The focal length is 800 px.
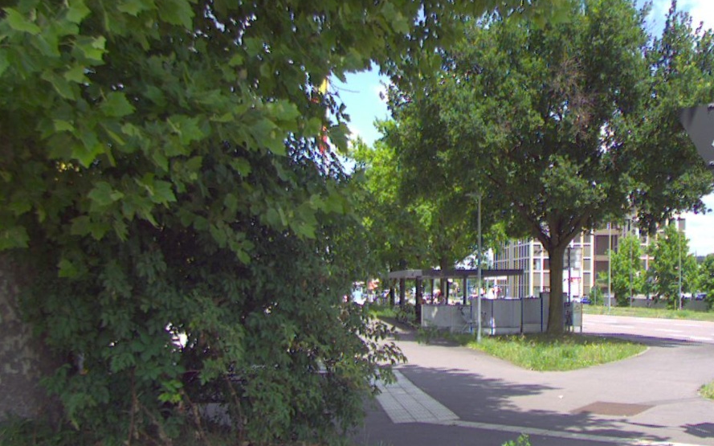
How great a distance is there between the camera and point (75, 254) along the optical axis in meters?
5.19

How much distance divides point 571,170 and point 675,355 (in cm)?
561

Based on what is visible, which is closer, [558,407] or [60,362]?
[60,362]

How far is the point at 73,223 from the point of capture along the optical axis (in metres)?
4.80

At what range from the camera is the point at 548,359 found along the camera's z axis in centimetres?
1820

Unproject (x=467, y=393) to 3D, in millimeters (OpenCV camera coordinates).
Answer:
(1797, 2682, 12798)

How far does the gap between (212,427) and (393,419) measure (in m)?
4.51

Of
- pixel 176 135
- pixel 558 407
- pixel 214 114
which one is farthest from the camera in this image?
pixel 558 407

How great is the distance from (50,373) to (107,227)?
1.69 metres

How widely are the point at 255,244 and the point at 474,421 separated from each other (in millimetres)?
5288

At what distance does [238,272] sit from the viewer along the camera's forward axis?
586 centimetres

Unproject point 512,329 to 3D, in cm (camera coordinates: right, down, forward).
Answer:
(605, 400, 3064)

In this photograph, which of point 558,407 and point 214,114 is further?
point 558,407

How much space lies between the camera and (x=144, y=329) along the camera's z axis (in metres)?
5.25

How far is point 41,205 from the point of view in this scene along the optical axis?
4713mm

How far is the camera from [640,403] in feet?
37.8

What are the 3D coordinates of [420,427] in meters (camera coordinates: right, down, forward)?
(0.80, 2.48, 9.84)

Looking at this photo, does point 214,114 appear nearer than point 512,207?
Yes

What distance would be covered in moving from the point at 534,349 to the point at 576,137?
5753 millimetres

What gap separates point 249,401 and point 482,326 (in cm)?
2564

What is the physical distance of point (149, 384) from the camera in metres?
5.61

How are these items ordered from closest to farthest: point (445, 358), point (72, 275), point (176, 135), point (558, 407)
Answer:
point (176, 135)
point (72, 275)
point (558, 407)
point (445, 358)

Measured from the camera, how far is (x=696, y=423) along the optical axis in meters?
9.42
